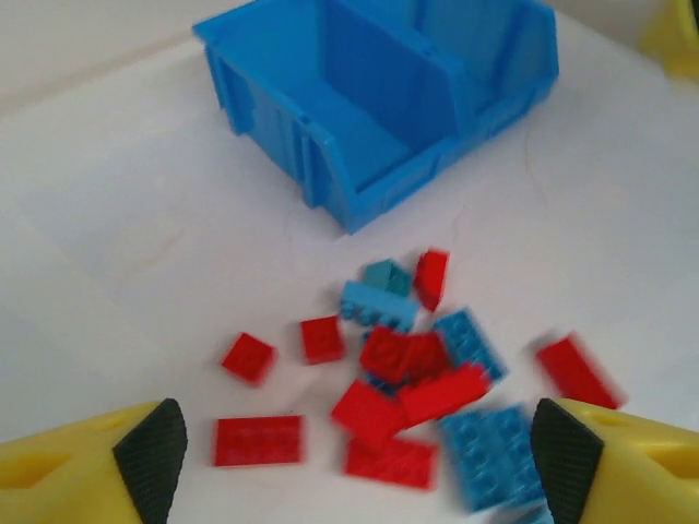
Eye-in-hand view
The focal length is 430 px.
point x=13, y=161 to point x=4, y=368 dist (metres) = 0.24
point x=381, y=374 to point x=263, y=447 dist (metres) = 0.10
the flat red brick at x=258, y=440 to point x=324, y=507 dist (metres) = 0.07
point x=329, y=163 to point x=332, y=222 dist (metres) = 0.09
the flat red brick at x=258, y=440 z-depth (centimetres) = 30
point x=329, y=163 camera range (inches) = 13
